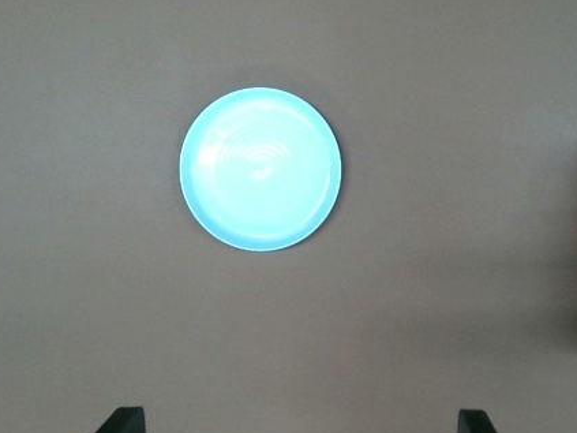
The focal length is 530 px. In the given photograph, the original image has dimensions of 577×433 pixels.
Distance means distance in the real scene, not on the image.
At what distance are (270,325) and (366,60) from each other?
33.1 cm

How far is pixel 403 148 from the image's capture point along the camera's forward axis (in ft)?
2.006

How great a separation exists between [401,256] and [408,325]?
0.085 m

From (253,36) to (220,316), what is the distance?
33.1 centimetres

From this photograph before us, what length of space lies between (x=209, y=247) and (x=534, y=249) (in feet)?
1.264

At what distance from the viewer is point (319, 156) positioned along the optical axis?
61.4cm

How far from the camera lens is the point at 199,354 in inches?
25.50

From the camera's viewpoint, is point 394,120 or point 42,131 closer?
point 394,120

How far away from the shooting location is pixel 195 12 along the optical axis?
62.9 cm

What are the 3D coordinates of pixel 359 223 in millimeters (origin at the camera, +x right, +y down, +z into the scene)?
(84, 8, 621)

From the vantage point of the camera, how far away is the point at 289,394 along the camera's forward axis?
639 mm

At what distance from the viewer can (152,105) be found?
63.9 centimetres

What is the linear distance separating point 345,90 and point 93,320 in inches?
16.13

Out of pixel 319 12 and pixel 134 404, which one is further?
pixel 134 404

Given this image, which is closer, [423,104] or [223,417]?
[423,104]

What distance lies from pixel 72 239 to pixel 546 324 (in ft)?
1.894

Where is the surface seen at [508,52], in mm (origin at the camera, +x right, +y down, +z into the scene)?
(252, -188, 594)

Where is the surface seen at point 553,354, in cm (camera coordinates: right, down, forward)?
(31.8, 16.6, 60.3)

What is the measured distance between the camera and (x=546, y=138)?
0.593m

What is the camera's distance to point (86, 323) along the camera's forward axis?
660 mm

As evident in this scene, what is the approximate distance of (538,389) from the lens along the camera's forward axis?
0.607 m
